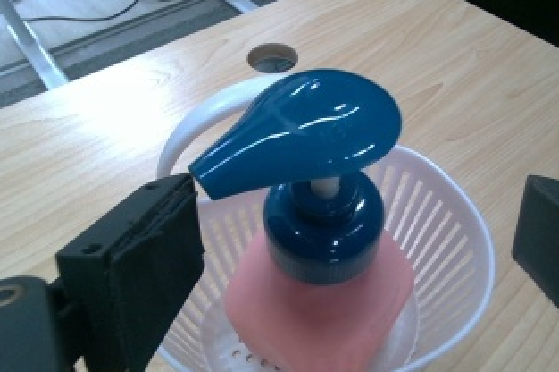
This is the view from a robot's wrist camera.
**Question:** Okay, the small white slotted basket versus the pink pump bottle: which one's closer to the camera?
**Answer:** The pink pump bottle is nearer.

**Question:** Width of the glossy blue pump at (317,127) please. Round it.
**Answer:** Around 0.02m across.

**Question:** Please compute the straight-line distance between the glossy blue pump at (317,127) and the small white slotted basket at (434,224). Round it.
**Answer:** About 0.12m apart.

**Question:** How much distance separates the camera from the glossy blue pump at (317,127)? Round it.
**Answer:** I'd say 0.08m.

